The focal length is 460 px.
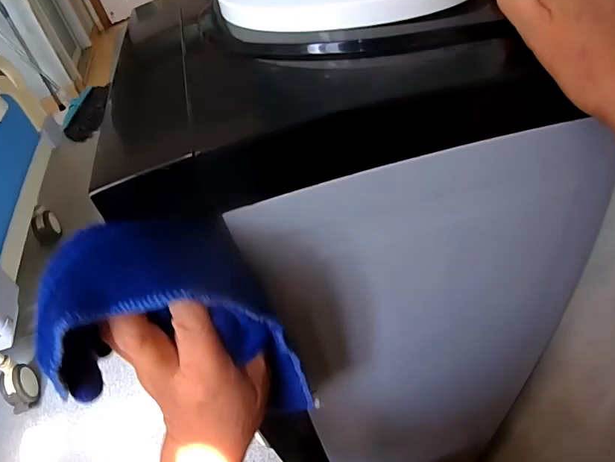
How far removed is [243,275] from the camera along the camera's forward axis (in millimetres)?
224

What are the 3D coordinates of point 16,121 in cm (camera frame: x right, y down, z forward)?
(-92.0, -38.6, 124.5)

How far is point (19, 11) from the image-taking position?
2334mm

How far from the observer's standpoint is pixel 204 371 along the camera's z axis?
216 mm

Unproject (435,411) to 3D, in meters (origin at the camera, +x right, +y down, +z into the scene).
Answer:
(0.146, 0.191, 0.464)

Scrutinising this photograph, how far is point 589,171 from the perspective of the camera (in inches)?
9.49

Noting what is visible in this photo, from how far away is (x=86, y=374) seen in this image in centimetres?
22.6

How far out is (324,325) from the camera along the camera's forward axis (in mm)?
288

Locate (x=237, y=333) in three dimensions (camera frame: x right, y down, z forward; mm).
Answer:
(-35, 51, 225)

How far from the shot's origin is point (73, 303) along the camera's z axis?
16.1 centimetres

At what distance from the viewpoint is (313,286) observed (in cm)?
25.7

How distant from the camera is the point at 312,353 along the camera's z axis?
0.308 m
